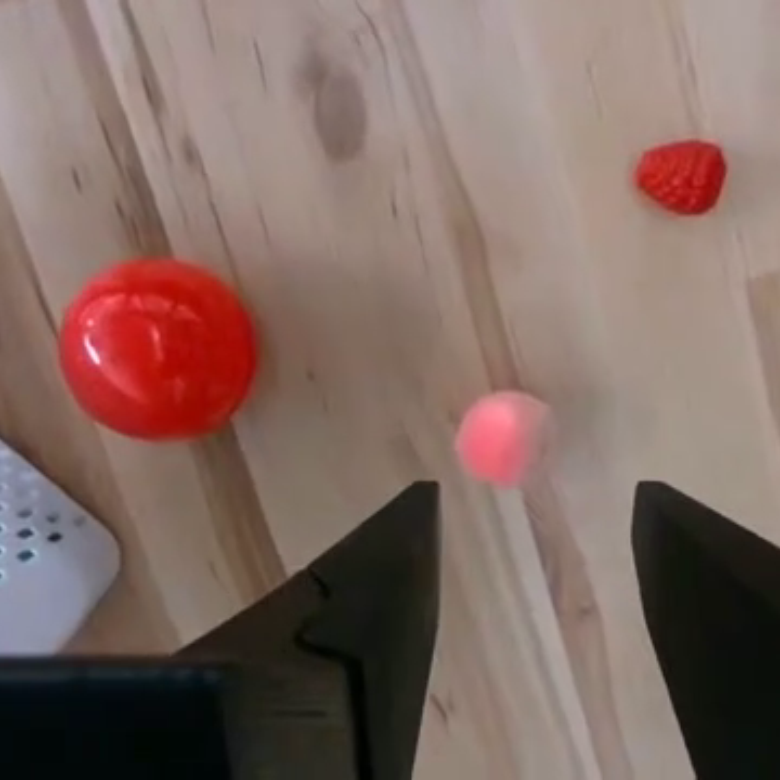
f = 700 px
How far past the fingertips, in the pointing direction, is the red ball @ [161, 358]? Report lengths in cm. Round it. 9
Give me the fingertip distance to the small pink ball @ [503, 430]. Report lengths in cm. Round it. 11
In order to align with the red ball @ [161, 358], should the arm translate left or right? left
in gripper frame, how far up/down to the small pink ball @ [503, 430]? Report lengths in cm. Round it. 3 down
